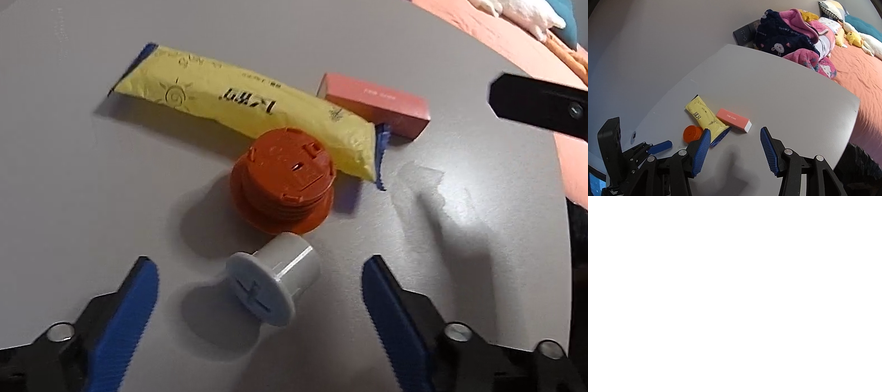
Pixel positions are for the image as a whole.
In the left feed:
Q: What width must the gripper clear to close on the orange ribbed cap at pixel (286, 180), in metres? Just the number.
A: 0.044
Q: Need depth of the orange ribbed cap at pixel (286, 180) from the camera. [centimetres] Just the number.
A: 13.0
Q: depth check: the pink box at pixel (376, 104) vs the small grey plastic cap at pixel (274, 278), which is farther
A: pink box
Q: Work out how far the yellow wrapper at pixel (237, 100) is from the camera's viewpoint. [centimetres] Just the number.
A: 15.8
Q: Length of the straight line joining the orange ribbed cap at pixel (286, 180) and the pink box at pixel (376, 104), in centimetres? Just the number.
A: 8.4
